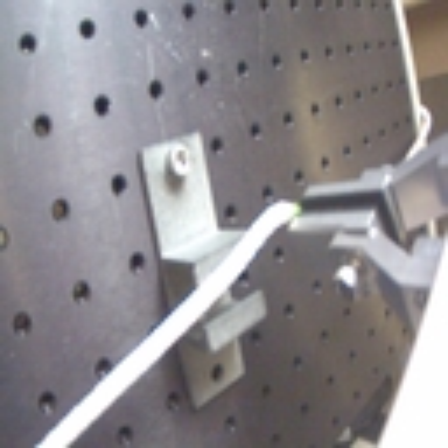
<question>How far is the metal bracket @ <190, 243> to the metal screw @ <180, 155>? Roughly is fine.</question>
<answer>3 centimetres</answer>
